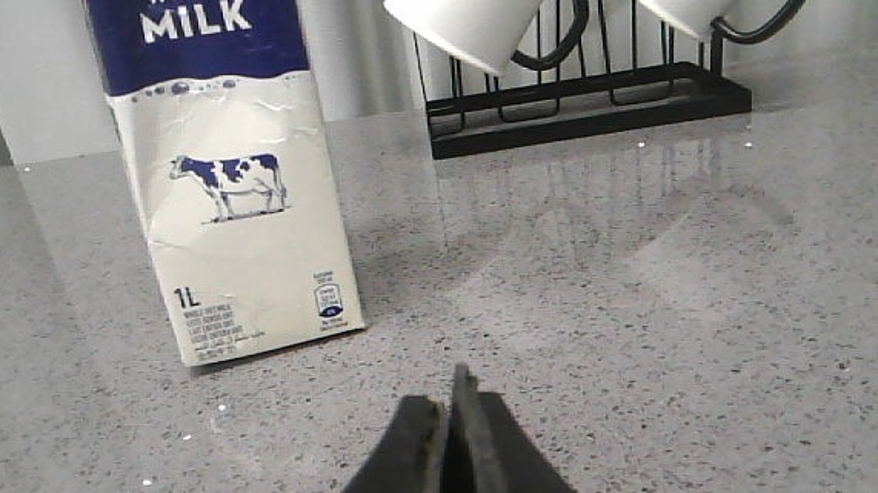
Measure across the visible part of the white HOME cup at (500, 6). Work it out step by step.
True span ≈ 13.2 cm
Edges: (386, 6), (588, 6)
Span in pixels = 588 − 386 = 202 px
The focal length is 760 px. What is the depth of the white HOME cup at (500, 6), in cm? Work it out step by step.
Distance = focal length × true span ÷ span in pixels = 760 × 13.2 ÷ 202 = 49.7 cm
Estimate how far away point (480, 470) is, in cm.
8.4
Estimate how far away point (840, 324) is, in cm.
27.8
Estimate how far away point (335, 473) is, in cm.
24.3
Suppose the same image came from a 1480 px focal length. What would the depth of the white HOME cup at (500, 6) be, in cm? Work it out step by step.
Distance = focal length × true span ÷ span in pixels = 1480 × 13.2 ÷ 202 = 96.7 cm
